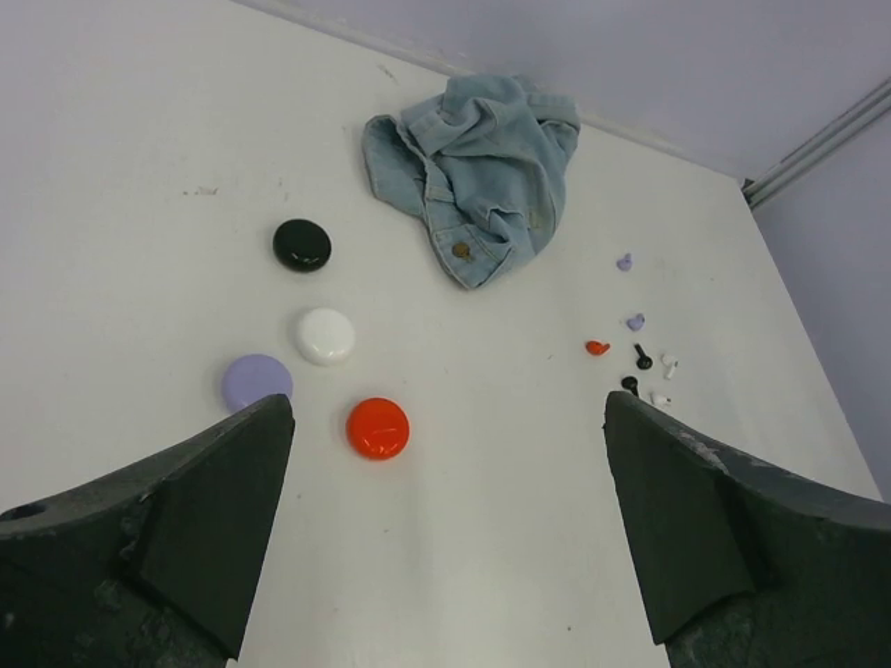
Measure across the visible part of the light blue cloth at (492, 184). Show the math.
Actual size ~ 19.3 cm
Opposite edges: (446, 93), (530, 259)
Apparent size = sqrt((530 - 446)**2 + (259 - 93)**2) = 186 px
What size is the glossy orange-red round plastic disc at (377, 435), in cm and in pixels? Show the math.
Actual size ~ 4.7 cm
Opposite edges: (377, 398), (377, 459)
Apparent size = 459 - 398 = 61 px
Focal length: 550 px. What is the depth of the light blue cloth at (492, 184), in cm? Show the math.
Distance = focal length * actual size / apparent size = 550 * 19.3 / 186 = 57.1 cm
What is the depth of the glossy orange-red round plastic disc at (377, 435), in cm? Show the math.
Distance = focal length * actual size / apparent size = 550 * 4.7 / 61 = 42.4 cm
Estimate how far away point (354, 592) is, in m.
0.369
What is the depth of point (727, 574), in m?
0.084
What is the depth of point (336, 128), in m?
0.561
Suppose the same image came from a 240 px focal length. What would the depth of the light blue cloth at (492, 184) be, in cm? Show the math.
Distance = focal length * actual size / apparent size = 240 * 19.3 / 186 = 24.9 cm
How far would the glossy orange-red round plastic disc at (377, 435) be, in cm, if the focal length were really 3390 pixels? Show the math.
Distance = focal length * actual size / apparent size = 3390 * 4.7 / 61 = 261.2 cm
